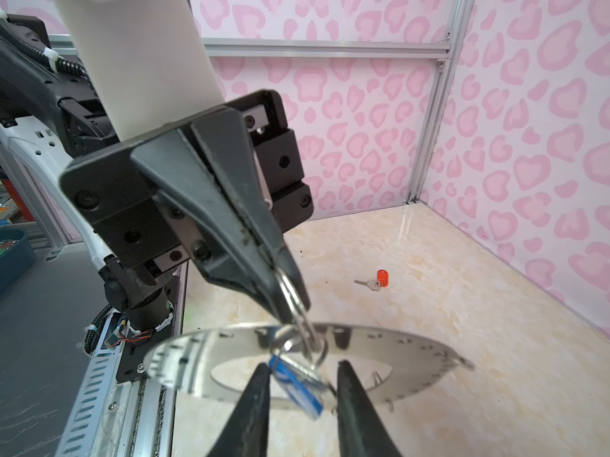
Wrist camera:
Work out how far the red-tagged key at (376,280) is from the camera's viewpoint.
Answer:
55.1 centimetres
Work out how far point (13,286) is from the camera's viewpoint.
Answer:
51.0 centimetres
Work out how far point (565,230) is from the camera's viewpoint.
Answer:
51.4 centimetres
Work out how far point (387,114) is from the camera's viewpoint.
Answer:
74.5 centimetres
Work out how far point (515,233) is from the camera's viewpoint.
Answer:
60.4 centimetres
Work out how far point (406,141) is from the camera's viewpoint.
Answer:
80.5 centimetres
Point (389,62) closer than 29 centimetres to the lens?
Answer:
no
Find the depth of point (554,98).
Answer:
50.7 centimetres
